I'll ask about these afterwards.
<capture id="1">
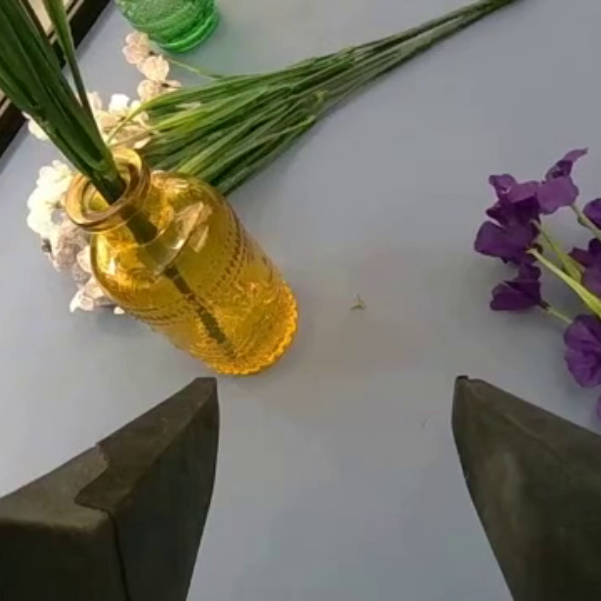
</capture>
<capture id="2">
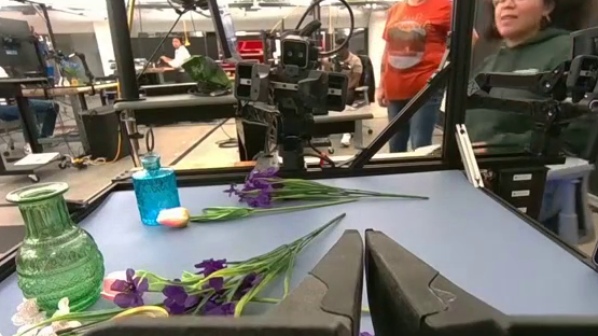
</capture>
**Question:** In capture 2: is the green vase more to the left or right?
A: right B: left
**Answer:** B

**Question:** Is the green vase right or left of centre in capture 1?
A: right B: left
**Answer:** B

